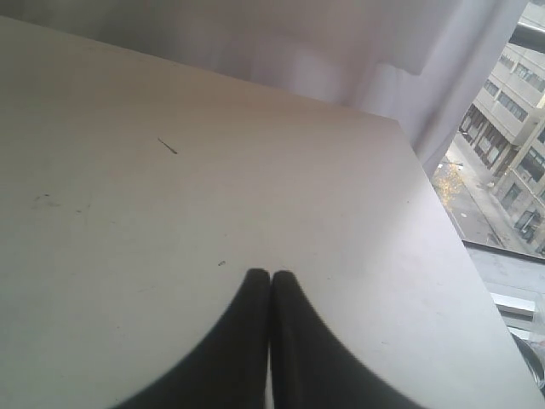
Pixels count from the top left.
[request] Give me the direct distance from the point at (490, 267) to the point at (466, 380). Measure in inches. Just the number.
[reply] 63.0
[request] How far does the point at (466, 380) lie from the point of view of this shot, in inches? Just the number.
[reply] 12.0
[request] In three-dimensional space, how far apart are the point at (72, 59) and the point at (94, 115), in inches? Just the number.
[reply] 7.1
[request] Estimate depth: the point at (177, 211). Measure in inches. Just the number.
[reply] 15.3
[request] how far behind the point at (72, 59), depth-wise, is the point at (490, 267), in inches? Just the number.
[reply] 42.7
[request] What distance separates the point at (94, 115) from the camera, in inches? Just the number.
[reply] 19.7
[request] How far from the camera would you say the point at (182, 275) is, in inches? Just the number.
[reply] 12.8
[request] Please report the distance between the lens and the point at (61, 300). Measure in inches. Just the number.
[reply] 11.1
